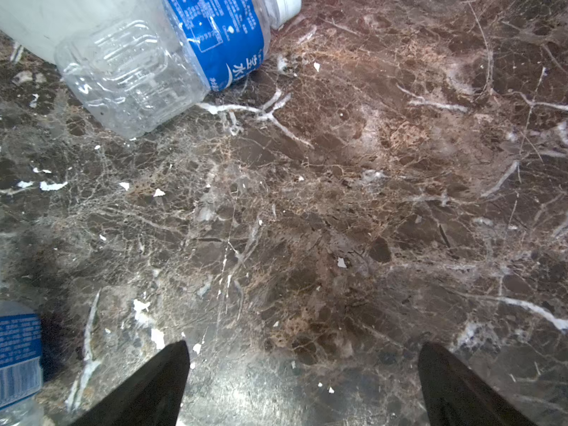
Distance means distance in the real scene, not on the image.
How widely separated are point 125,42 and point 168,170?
79mm

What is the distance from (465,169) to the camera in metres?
0.179

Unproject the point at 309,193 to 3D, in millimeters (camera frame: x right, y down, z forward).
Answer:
(20, -14, 185)

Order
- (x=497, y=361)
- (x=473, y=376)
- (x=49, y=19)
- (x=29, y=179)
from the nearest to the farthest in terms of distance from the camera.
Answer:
(x=473, y=376) → (x=497, y=361) → (x=49, y=19) → (x=29, y=179)

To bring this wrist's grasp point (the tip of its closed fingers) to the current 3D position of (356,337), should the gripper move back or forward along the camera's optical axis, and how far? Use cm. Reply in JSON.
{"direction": "forward", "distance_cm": 6.8}

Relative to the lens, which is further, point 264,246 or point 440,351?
point 264,246

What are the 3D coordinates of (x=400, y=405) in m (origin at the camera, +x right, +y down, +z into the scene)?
(0.077, 0.119, 0.149)

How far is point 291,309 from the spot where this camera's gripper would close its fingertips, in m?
0.076

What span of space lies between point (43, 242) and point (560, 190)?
397 millimetres

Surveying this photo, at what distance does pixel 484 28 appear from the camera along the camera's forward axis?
0.669 ft

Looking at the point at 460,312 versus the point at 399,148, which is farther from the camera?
the point at 399,148

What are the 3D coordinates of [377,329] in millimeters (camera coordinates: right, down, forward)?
(65, 76, 160)

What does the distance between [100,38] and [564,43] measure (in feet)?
1.177

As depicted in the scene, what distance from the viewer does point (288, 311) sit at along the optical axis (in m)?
0.168

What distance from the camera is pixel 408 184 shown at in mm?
180

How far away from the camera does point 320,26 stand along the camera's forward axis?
217 mm

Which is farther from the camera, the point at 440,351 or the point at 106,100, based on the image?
the point at 106,100

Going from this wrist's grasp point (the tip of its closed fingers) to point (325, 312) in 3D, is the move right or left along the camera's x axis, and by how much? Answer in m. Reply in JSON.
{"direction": "right", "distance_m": 0.023}

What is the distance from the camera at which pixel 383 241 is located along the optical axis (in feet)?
0.566

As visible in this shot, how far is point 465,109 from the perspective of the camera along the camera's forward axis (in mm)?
189

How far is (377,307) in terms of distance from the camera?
16.3 centimetres

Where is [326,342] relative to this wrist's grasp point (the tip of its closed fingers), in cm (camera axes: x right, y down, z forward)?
(2.3, 3.0, 6.9)

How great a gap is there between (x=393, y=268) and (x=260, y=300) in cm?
9.8

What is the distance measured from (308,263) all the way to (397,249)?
6.7cm

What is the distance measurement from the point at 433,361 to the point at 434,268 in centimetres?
11.0

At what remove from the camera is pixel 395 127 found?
19.1 cm

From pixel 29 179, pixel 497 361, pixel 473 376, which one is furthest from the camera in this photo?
pixel 29 179
